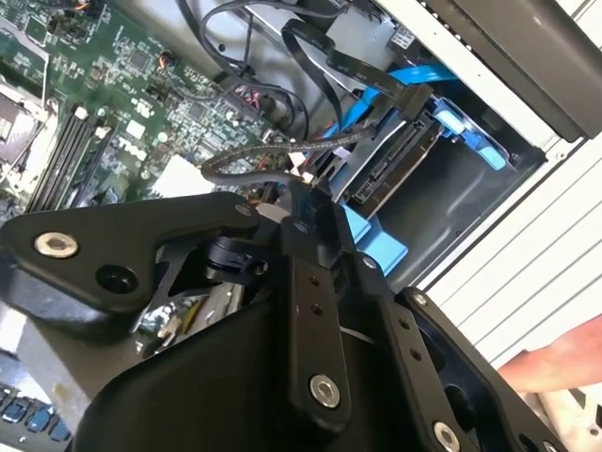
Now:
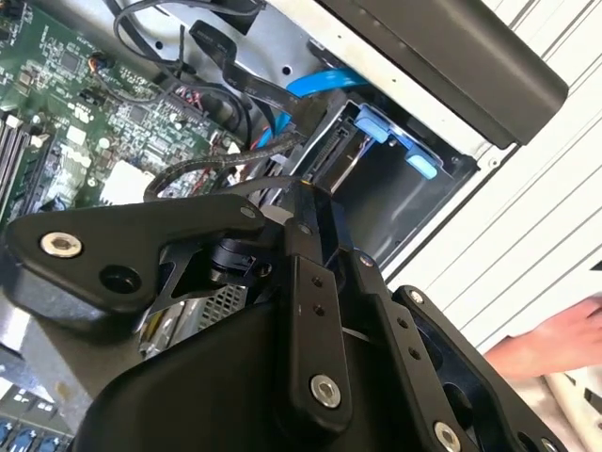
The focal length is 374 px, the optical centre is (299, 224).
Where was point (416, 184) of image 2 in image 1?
[474, 178]
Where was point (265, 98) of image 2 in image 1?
[373, 84]
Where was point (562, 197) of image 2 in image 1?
[592, 206]
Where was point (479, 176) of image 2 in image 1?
[546, 167]
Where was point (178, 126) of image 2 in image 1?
[234, 124]
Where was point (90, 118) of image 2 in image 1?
[151, 113]
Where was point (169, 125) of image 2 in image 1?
[225, 123]
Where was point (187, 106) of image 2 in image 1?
[245, 105]
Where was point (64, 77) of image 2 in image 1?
[131, 74]
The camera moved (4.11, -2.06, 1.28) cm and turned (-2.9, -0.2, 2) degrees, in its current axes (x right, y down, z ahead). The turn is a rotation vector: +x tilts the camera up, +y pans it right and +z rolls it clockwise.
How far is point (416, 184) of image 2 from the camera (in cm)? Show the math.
In image 1: (474, 178)
Lens distortion: small
With the camera's turn undone = (474, 178) rotated by (2.9, 0.2, -2) degrees = (475, 152)
Shift in x = 475 - 416 = 59 px
Pixels from centre = 475 - 299 = 176 px
Depth = (focal length · move right - pixels from centre · move ahead) / shift = (374 · 4.11 - 176 · 1.28) / 59 = (1537.14 - 225.28) / 59 = 1311.86 / 59 = 22.2 cm
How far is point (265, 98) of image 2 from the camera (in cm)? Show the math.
In image 1: (373, 84)
Lens distortion: small
With the camera's turn undone = (373, 84) rotated by (2.9, 0.2, -2) degrees = (371, 59)
Shift in x = 371 - 265 = 106 px
Pixels from centre = 371 - 299 = 72 px
Depth = (focal length · move right - pixels from centre · move ahead) / shift = (374 · 4.11 - 72 · 1.28) / 106 = (1537.14 - 92.16) / 106 = 1444.98 / 106 = 13.6 cm
